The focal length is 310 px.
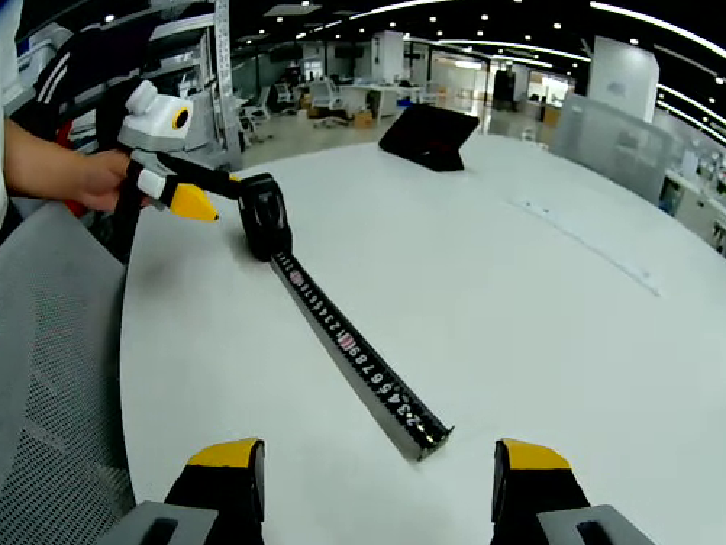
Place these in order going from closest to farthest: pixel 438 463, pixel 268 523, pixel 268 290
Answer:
pixel 268 523
pixel 438 463
pixel 268 290

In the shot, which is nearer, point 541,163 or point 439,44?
point 541,163

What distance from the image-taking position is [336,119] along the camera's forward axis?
4.269 metres

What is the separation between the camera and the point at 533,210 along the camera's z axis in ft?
1.452

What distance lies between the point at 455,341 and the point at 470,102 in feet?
18.681

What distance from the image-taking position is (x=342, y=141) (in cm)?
350.8

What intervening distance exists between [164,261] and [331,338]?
0.267 meters

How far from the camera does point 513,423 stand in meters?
0.176

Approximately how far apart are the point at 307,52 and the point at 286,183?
5.667 metres

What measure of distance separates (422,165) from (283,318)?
1.495 ft

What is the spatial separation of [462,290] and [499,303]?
3.8 centimetres

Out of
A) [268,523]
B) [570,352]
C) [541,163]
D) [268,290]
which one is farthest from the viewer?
[541,163]

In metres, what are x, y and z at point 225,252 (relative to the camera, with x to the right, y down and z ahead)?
(-0.168, -0.025, 0.348)

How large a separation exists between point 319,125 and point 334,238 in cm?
441.1

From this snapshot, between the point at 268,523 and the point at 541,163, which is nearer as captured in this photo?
the point at 268,523

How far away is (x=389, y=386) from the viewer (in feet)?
0.632

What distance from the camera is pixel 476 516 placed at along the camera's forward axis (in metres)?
0.129

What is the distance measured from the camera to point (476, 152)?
705 mm

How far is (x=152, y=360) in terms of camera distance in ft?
0.720

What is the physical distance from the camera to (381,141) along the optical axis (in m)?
0.696

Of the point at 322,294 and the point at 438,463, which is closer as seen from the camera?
the point at 438,463

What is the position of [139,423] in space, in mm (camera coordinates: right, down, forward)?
(-175, 112, 169)

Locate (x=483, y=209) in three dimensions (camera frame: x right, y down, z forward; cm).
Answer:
(18.1, -9.8, 43.5)
